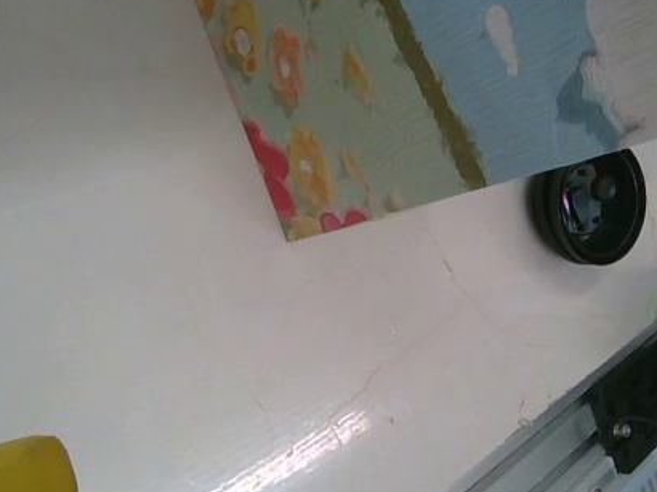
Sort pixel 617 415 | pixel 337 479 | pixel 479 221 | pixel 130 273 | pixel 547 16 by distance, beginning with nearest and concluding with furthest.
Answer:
pixel 547 16 → pixel 130 273 → pixel 337 479 → pixel 479 221 → pixel 617 415

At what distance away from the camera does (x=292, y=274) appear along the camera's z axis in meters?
0.331

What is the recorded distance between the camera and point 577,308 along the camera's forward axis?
1.478ft

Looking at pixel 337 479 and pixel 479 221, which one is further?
pixel 479 221

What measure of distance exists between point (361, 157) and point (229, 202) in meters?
0.087

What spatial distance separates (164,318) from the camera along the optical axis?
11.55 inches

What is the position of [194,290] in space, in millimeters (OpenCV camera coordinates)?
(-62, 21, 302)

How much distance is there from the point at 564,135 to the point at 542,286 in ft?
0.894

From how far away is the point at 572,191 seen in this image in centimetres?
43.0

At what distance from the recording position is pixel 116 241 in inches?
11.27

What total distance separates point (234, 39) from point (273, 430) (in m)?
0.190

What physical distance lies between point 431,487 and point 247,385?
0.435 feet

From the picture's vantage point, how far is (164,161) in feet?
0.990

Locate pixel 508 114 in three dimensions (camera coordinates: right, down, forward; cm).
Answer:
(5.6, -4.1, 19.2)

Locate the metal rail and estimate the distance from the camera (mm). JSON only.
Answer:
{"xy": [537, 491], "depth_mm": 407}

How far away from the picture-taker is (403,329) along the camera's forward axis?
1.194 feet

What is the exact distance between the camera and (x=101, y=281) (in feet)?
0.922

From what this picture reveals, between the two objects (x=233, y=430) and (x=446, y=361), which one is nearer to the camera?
(x=233, y=430)
